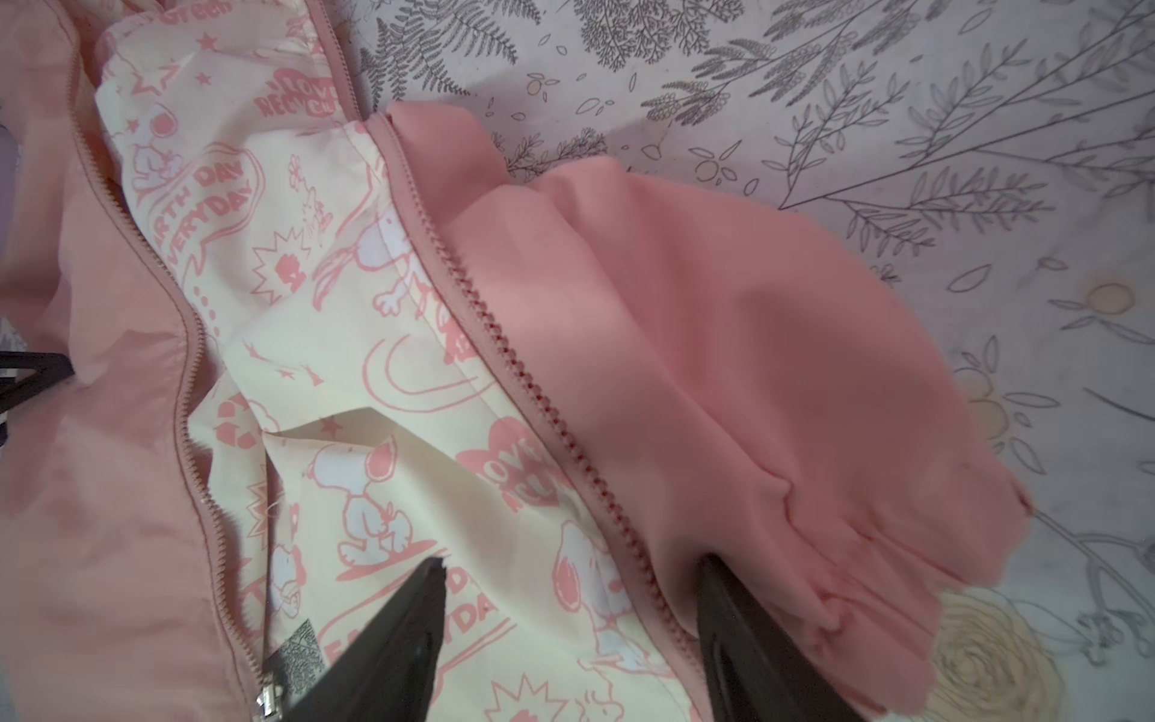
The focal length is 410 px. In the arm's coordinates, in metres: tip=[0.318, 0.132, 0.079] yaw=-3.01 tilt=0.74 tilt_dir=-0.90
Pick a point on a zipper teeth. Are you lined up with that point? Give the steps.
Zipper teeth: at (214, 515)
Spot straight below the gripper: (641, 517)
Gap right in the image: about -0.240 m
Gap up in the image: about -0.015 m
Image right, in the arm's axes = (cos(yaw), sin(yaw)) = (cos(-3.01), sin(-3.01)) = (-0.991, -0.131)
Image up, in the arm's axes = (-sin(yaw), cos(yaw)) = (0.131, -0.991)
Move = gap right * image right + gap up * image up = -0.240 * (-0.991, -0.131) + (-0.015) * (0.131, -0.991) = (0.236, 0.046) m
New position = tip + move = (0.318, 0.132) + (0.236, 0.046) = (0.554, 0.178) m
Length of the move = sqrt(0.236^2 + 0.046^2) = 0.240 m
Lined up (within 0.02 m)? 0.240 >= 0.02, so no
